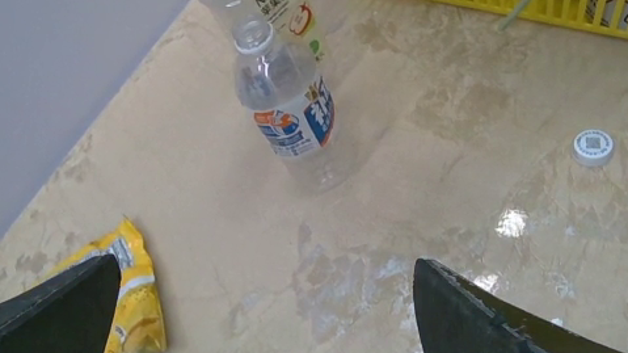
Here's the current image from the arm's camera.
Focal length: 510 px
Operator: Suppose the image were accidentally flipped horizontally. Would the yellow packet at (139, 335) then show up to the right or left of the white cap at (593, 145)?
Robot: right
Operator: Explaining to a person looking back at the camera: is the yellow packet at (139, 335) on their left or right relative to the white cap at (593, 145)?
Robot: right
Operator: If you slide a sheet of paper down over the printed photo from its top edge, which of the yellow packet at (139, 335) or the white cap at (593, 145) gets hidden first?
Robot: the white cap
